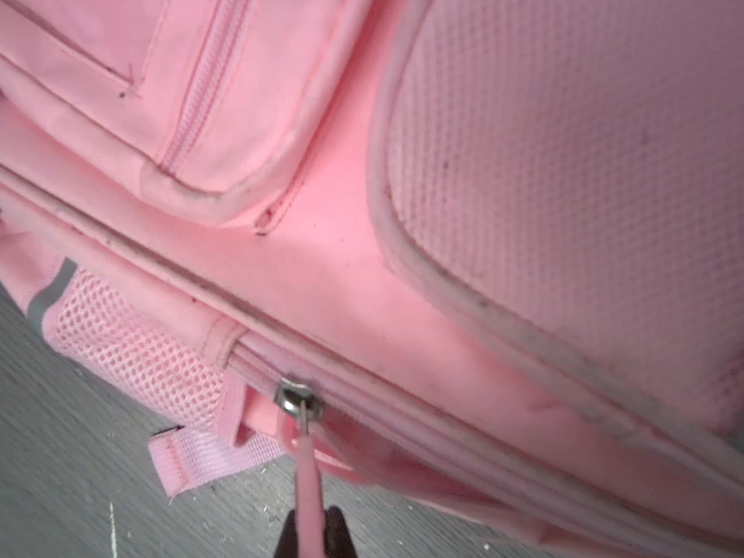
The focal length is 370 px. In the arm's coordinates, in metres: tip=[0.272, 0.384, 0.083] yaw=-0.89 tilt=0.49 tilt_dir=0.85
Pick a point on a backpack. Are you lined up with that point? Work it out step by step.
Backpack: at (502, 213)
Spot straight below the gripper: (343, 527)
Offset right in the image ≈ 0.034 m
Offset up in the image ≈ 0.072 m
Image right, in the arm's axes = (cos(yaw), sin(yaw)) = (cos(-0.89), sin(-0.89)) = (0.629, -0.777)
Image up, in the arm's axes = (-sin(yaw), cos(yaw)) = (0.777, 0.629)
Move = offset right × image right + offset up × image up = 0.034 × (0.629, -0.777) + 0.072 × (0.777, 0.629) = (0.077, 0.019) m
Target = tip + move = (0.272, 0.384) + (0.077, 0.019) = (0.349, 0.403) m
Distance to move = √(0.077² + 0.019²) = 0.079 m
Lined up (within 0.02 m)? 0.079 ≥ 0.02, so no
